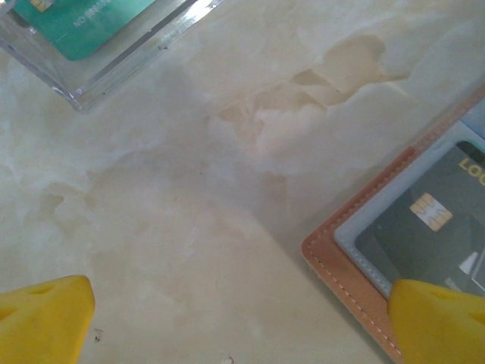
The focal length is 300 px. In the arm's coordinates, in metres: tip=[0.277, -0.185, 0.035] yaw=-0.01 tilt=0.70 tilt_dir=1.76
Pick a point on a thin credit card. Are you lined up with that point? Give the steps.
Thin credit card: at (76, 26)
Going straight down, the gripper lands at: (250, 285)
Offset right in the image: about -0.079 m
Offset up in the image: about 0.114 m
Image right, in the arm's axes = (cos(yaw), sin(yaw)) = (cos(-0.01), sin(-0.01)) = (1.000, -0.010)
Image up, in the arm's axes = (-sin(yaw), cos(yaw)) = (0.010, 1.000)
Move = offset right * image right + offset up * image up = -0.079 * (1.000, -0.010) + 0.114 * (0.010, 1.000) = (-0.078, 0.115) m
New position = tip + move = (0.277, -0.185) + (-0.078, 0.115) = (0.199, -0.070) m
Length of the move = sqrt((-0.078)^2 + 0.115^2) = 0.139 m
Lined up (within 0.02 m)? 0.139 >= 0.02, so no
